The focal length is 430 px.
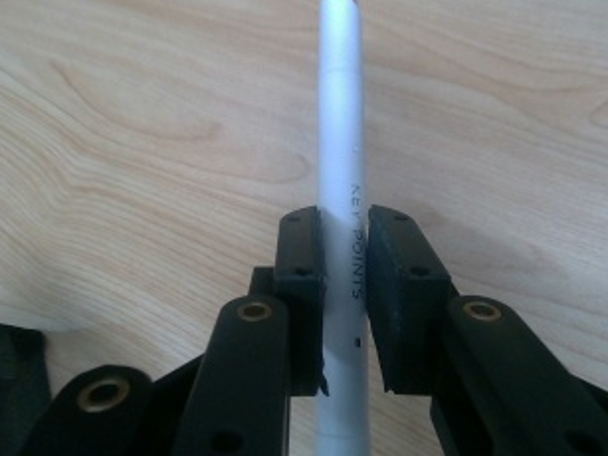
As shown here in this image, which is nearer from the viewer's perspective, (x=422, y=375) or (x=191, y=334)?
(x=422, y=375)

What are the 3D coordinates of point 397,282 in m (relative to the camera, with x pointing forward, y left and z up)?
(0.076, -0.016, -0.010)

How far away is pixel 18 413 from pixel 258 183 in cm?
11.0

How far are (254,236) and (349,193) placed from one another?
6.6 cm

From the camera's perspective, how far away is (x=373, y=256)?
93 millimetres

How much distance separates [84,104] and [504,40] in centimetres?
17.6

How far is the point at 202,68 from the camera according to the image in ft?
0.602

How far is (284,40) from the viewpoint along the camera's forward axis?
7.08 inches

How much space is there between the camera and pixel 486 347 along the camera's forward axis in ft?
0.205

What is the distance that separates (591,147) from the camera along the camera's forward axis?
0.471ft

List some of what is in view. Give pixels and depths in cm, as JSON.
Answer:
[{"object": "pen", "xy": [341, 187], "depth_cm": 9.7}]

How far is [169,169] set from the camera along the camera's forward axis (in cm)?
17.1

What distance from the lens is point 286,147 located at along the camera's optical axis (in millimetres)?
165

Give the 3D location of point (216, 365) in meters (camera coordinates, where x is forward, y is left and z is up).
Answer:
(0.060, 0.012, -0.019)

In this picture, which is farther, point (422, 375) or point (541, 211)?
point (541, 211)

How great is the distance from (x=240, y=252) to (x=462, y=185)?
81mm

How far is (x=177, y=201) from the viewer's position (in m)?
0.167

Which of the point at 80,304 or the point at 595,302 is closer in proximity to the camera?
the point at 595,302
